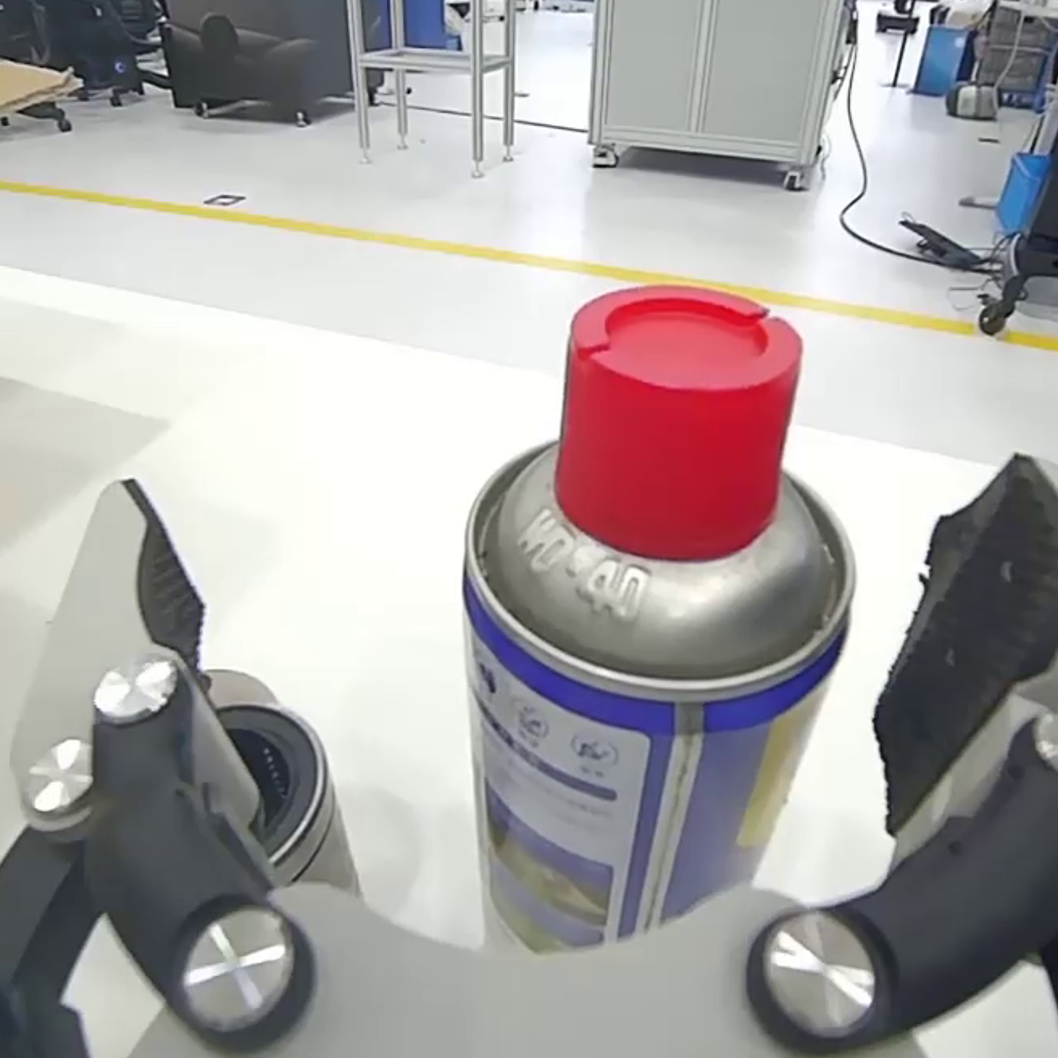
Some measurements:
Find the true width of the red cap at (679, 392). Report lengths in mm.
Around 31 mm, I'd say.
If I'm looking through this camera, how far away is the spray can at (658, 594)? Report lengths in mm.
Maybe 110 mm.
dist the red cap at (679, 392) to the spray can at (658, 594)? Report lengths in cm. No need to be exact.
3 cm
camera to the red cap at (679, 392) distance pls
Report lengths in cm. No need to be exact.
That's 10 cm.
